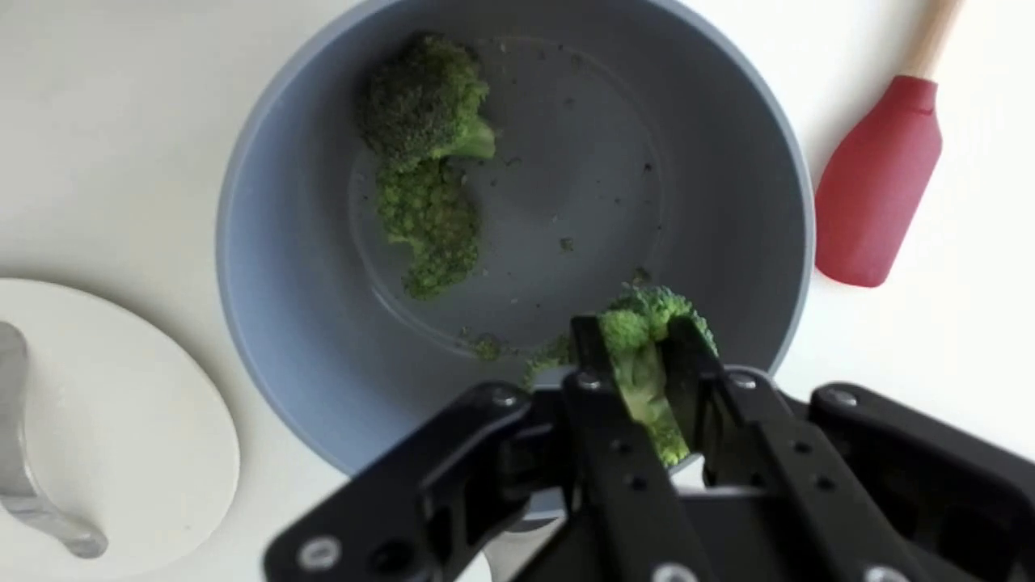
For the green broccoli floret at x=422, y=124 versus the bowl, closer to the camera is the green broccoli floret.
The real-world width of the green broccoli floret at x=422, y=124 is close to 0.055 meters.
The distance of the green broccoli floret at x=422, y=124 from the bowl at x=644, y=176 is about 0.123 meters.
